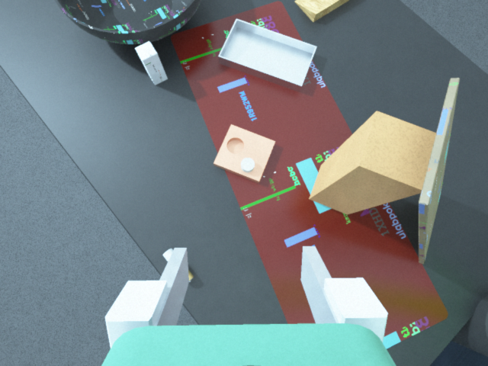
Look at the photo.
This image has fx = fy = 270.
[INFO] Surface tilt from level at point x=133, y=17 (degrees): 0
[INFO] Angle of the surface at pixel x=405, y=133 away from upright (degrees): 90
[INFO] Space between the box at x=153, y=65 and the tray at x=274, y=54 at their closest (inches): 3
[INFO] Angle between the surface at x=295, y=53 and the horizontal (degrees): 0
